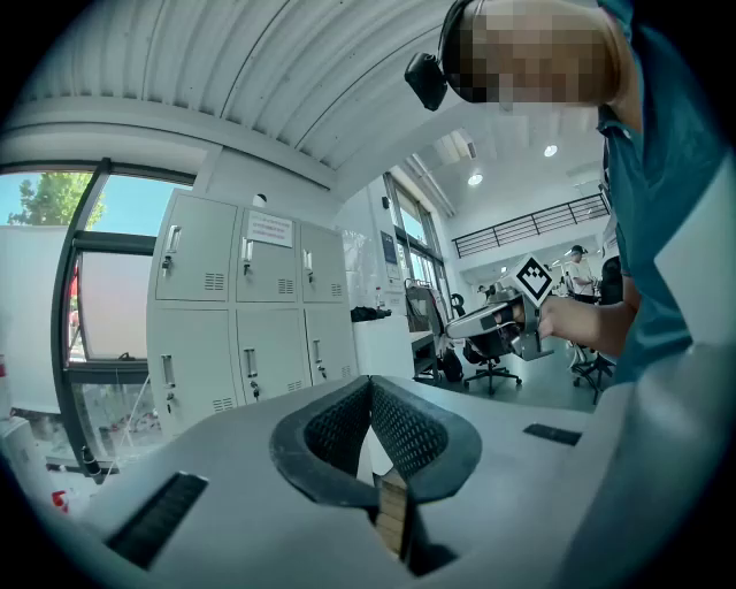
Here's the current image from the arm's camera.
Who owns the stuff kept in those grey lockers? I can't tell from the photo who owns whatever is in the lockers.
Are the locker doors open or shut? They're all shut.
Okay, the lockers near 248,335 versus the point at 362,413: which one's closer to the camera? The point at 362,413
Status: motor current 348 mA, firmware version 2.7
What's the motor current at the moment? The motor current is 348 mA.
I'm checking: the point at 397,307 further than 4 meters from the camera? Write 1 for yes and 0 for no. 0
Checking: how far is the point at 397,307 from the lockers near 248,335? Around 1.880 meters
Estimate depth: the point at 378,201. Around 2.573 meters
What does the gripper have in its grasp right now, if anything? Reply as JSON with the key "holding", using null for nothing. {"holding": null}
